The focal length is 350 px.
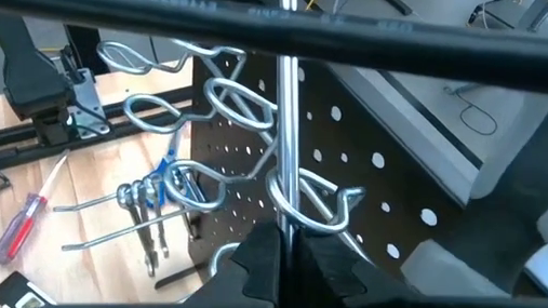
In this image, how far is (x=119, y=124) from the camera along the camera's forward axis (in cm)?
63.2

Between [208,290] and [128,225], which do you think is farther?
[128,225]

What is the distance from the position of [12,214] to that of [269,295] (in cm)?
59.4

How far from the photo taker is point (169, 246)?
0.513 meters

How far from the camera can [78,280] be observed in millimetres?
457

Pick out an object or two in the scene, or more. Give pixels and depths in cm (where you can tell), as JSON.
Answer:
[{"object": "ring", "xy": [317, 214]}, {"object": "silver shaft", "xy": [285, 228], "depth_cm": 9.3}]

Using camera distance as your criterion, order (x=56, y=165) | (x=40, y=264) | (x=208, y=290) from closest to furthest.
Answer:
(x=208, y=290) → (x=40, y=264) → (x=56, y=165)

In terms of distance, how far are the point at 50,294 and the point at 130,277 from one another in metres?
0.103

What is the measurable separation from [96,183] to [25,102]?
6.31 inches

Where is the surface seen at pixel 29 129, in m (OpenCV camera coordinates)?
(-0.425, -0.044, 0.583)

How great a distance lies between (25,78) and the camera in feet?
1.531

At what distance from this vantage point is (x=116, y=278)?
469 millimetres

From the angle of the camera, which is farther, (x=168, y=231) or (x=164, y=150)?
(x=164, y=150)

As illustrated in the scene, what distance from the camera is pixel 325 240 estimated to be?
85 millimetres

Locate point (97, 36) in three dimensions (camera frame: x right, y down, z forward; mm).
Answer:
(-405, -270, 788)

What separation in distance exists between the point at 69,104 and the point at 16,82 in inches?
3.13

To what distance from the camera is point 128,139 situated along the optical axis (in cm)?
62.9

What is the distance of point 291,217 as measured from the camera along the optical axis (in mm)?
95
